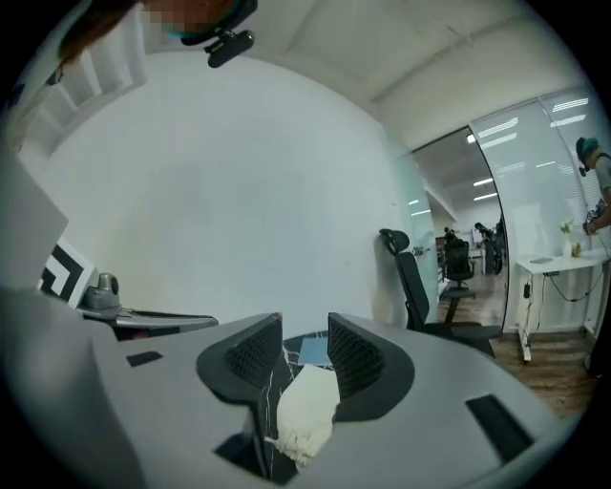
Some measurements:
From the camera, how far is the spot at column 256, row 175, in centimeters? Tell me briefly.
In camera coordinates, the spot at column 256, row 175 has a depth of 55.5cm.
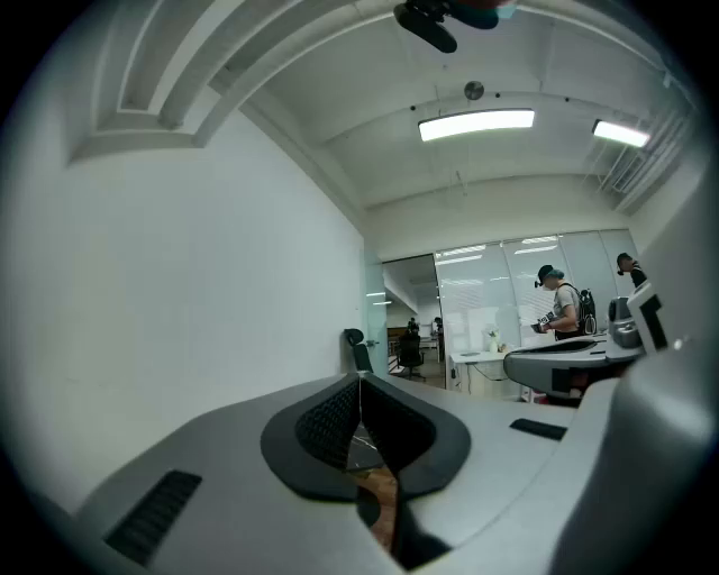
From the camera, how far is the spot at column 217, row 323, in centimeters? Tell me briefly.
In camera coordinates, the spot at column 217, row 323 has a depth of 63.3cm.
